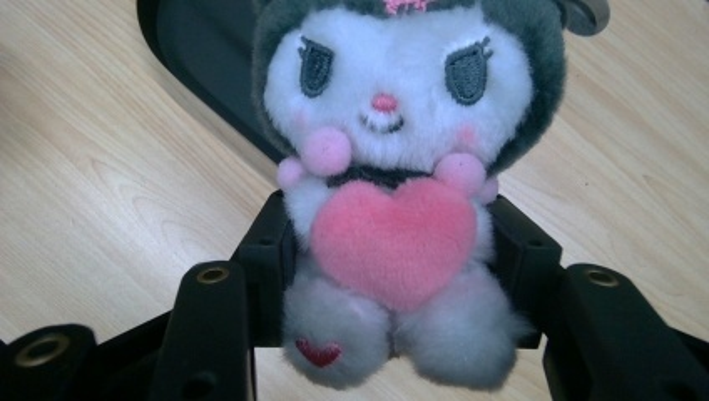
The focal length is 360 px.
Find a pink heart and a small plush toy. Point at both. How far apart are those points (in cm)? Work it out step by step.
Pink heart: at (392, 241), depth ~ 7.3 cm
Small plush toy: at (410, 87), depth ~ 7.4 cm
Gap in the image plane ~ 3.2 cm
Depth gap = 7.4 - 7.3 = 0.1 cm
Distance = sqrt(gap in the image plane**2 + depth gap**2) = sqrt(3.2**2 + 0.1**2) = 3.2 cm
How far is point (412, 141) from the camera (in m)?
0.077
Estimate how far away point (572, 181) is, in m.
0.305
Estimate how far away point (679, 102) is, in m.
0.319
